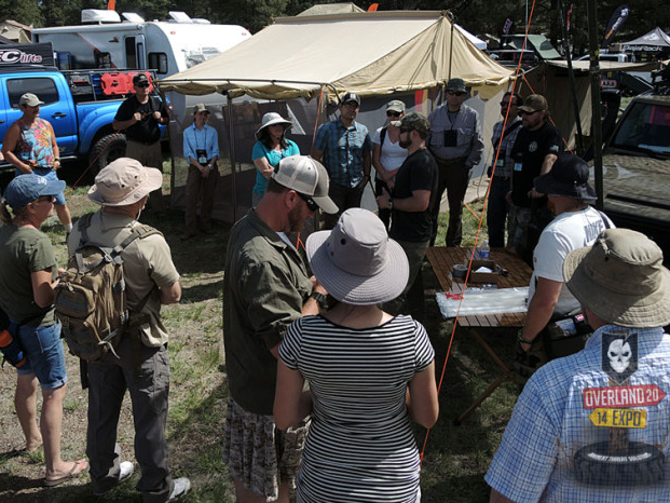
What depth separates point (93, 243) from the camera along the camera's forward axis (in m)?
2.61

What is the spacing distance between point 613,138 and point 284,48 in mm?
4516

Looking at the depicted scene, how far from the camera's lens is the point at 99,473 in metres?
2.99

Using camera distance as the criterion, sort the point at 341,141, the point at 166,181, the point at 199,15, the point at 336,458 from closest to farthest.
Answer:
1. the point at 336,458
2. the point at 341,141
3. the point at 166,181
4. the point at 199,15

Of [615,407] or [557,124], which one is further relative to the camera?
[557,124]

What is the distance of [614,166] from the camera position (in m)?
5.69

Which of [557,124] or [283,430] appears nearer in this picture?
[283,430]

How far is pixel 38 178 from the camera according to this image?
2.96m

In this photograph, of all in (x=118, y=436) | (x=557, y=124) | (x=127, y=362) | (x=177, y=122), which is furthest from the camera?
(x=557, y=124)

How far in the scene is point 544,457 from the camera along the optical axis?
153 centimetres

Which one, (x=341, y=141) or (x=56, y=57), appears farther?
(x=56, y=57)

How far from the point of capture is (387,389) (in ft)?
6.05

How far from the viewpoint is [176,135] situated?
8.31m

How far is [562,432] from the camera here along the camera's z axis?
1497 mm

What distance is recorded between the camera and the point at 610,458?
58.8 inches

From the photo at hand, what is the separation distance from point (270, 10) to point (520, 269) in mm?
30266

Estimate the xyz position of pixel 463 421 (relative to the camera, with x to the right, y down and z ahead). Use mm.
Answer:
(889, 1178, 3935)

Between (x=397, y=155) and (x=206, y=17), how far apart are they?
3623 cm

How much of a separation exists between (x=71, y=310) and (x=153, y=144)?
5.82m

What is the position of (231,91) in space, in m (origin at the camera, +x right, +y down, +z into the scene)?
(-1.28, -1.98, 6.92)

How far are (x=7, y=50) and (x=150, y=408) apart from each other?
35.4 feet

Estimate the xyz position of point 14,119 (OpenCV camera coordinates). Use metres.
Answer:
(-5.32, -2.19, 9.22)

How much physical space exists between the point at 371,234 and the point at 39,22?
54.5 meters
